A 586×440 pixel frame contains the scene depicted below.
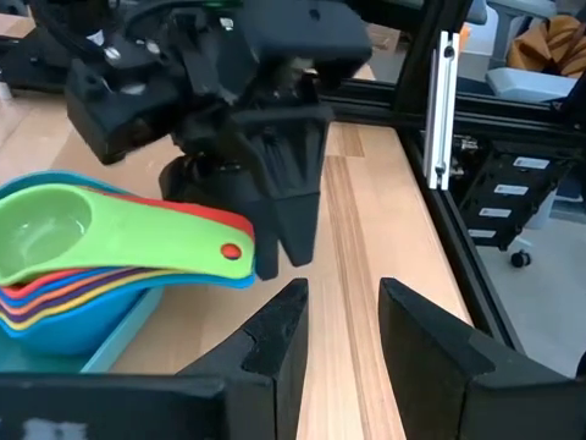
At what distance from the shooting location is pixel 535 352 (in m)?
1.247

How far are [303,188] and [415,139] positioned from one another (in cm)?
27.6

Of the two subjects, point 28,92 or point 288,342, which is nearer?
point 288,342

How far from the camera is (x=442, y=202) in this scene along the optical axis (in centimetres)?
37.4

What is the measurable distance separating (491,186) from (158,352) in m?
0.453

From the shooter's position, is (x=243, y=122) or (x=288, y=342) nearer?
(x=288, y=342)

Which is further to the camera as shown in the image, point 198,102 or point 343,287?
point 343,287

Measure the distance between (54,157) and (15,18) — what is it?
274 mm

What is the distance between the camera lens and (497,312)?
11.27 inches

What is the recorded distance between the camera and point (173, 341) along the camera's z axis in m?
0.239

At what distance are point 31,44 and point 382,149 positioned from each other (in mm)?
370

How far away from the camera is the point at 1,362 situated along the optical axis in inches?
8.81

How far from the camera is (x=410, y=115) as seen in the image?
44.1cm

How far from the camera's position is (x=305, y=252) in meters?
0.208

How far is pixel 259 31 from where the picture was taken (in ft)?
0.513

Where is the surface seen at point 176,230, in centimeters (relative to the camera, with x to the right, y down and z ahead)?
(-5.3, 0.5, 18.1)

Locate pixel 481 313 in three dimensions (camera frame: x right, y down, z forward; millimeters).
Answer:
(139, 69, 284)
